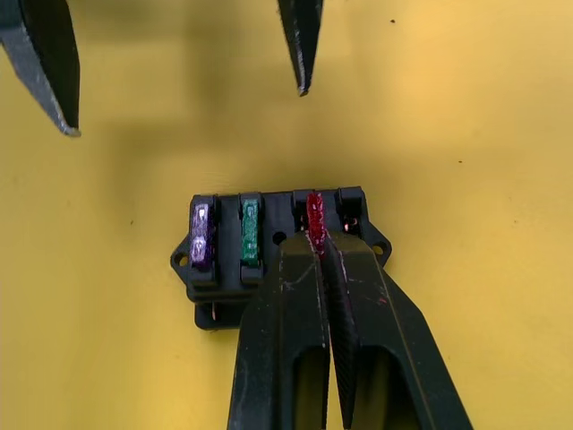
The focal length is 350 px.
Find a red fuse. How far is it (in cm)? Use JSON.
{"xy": [315, 206], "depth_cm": 10.6}
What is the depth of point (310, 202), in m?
0.11
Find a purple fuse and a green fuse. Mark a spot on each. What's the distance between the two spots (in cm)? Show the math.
Purple fuse: pixel (201, 227), depth ≈ 12.1 cm
Green fuse: pixel (249, 250), depth ≈ 12.0 cm
Offset across the image ≈ 1.8 cm
Depth offset = 12.1 − 12.0 = 0.1 cm
Straight-line distance = √(offset across the image² + depth offset²) = √(1.8² + 0.1²) = 1.8 cm
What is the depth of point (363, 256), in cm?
7.6
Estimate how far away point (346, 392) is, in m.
0.07
